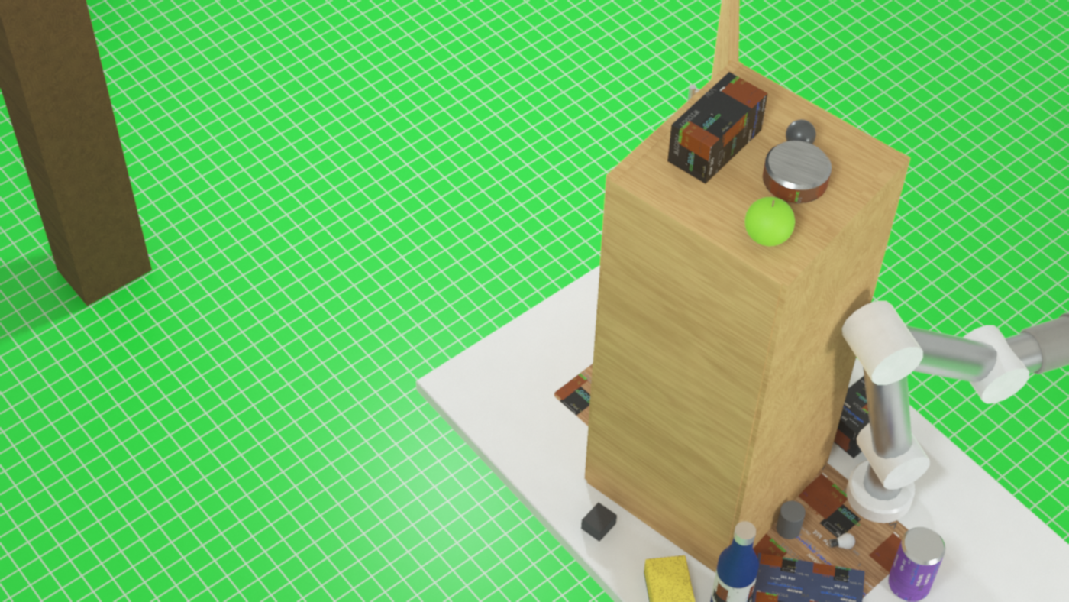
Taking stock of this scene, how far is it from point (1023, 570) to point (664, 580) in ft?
1.875

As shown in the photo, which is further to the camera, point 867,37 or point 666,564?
point 867,37

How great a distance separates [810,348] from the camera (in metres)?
2.391

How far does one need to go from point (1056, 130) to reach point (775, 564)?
1980 millimetres

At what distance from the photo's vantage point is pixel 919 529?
8.650 feet

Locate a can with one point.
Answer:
(796, 172)

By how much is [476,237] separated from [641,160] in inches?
69.71

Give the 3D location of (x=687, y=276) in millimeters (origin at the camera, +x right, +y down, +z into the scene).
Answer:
(199, -31, 2272)

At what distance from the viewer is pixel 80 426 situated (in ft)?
12.076

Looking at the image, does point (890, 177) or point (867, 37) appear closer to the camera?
point (890, 177)

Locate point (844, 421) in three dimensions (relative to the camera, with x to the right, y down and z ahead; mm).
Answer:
(503, 195, 2824)

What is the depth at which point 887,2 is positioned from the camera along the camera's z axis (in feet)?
14.911

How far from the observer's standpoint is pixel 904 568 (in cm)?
263.5

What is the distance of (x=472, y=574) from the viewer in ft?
11.407

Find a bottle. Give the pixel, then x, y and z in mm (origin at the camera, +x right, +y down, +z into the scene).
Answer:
(737, 568), at (296, 390, 2546)

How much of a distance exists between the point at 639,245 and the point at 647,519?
62.6 cm

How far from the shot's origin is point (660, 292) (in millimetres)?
2335

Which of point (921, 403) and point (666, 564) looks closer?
point (666, 564)

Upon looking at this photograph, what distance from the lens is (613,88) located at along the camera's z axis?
14.215 ft
